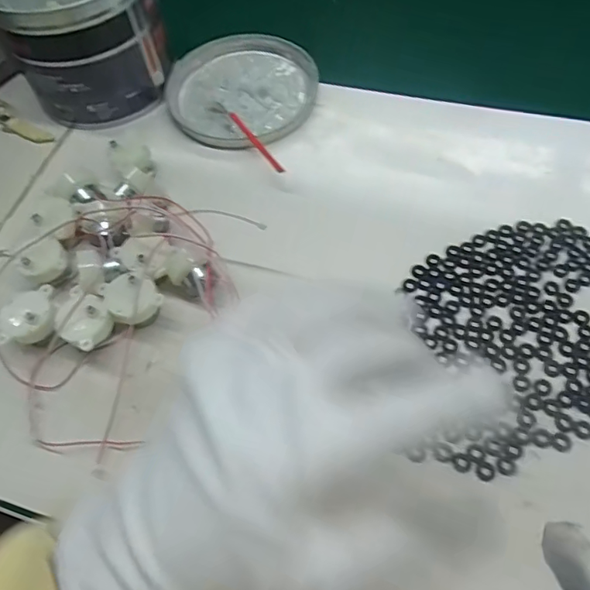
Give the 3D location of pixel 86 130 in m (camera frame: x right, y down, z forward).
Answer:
(-0.180, -0.142, 0.428)

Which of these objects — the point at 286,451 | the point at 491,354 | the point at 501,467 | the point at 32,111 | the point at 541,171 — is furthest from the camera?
the point at 32,111

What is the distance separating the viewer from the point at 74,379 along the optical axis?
31.4 centimetres

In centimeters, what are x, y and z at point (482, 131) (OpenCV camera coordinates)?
(15.0, -13.1, 39.6)

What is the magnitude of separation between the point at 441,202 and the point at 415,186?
2.4 cm

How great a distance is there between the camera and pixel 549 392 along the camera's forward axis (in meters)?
0.290

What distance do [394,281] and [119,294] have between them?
18.0 cm

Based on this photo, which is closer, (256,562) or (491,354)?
(256,562)

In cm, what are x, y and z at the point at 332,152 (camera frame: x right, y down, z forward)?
(3.0, -11.4, 39.4)

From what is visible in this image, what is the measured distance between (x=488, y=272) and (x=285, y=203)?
151 mm

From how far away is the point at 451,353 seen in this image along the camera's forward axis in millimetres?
307

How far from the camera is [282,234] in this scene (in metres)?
0.346

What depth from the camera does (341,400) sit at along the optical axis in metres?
0.157

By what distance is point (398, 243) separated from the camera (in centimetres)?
35.0

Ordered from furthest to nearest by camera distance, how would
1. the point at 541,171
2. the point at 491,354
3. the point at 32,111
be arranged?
the point at 32,111 → the point at 541,171 → the point at 491,354

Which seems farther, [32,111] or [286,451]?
[32,111]

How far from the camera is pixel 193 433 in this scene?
0.165 metres

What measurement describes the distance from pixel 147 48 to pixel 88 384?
0.269m

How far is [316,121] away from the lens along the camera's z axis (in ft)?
1.350

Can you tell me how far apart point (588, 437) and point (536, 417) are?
2.8 centimetres

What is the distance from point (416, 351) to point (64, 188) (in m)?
0.291

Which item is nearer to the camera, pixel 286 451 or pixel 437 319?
pixel 286 451

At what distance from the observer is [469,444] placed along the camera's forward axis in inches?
11.03
